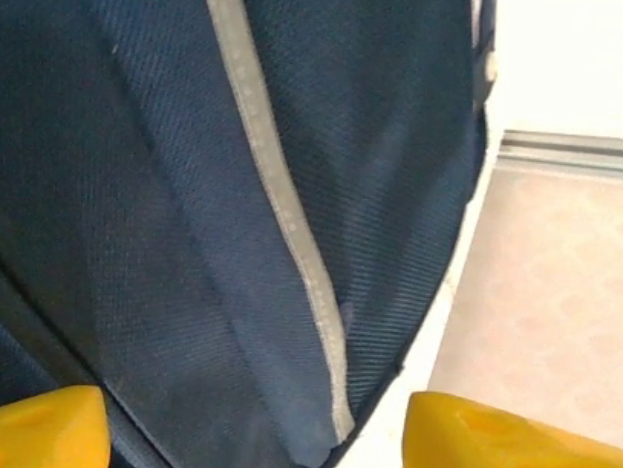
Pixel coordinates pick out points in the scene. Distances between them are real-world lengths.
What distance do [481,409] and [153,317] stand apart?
0.06 metres

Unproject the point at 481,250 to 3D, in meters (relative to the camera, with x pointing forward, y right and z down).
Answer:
(0.762, 0.207, 0.020)

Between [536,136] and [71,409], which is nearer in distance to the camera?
[71,409]

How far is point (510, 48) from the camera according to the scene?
617 millimetres

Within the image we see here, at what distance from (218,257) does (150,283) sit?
0.02 m

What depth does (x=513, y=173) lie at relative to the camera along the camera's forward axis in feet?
2.57

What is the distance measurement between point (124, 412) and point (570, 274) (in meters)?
0.68

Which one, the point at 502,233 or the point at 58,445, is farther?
the point at 502,233

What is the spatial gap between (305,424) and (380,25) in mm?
113

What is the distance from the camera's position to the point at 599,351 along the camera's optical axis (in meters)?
0.67

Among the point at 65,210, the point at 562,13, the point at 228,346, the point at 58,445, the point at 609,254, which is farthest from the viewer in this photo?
the point at 609,254

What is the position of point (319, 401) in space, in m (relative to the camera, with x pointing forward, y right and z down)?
(0.175, 0.002, 0.049)

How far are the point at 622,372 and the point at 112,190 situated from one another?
2.216ft

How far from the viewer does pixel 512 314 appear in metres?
0.72

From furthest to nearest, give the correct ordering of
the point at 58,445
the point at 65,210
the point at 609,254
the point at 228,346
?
the point at 609,254 > the point at 228,346 > the point at 65,210 > the point at 58,445

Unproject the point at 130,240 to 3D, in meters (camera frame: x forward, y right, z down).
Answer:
(0.107, -0.033, 0.001)

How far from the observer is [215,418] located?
143 mm

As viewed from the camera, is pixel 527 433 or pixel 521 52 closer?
pixel 527 433

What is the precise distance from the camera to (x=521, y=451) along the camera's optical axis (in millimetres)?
74

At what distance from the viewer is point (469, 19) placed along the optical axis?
19.2 centimetres

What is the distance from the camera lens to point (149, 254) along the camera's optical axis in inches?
4.42

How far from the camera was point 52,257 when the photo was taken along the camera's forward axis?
0.09 metres

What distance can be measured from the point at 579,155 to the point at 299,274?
680 millimetres
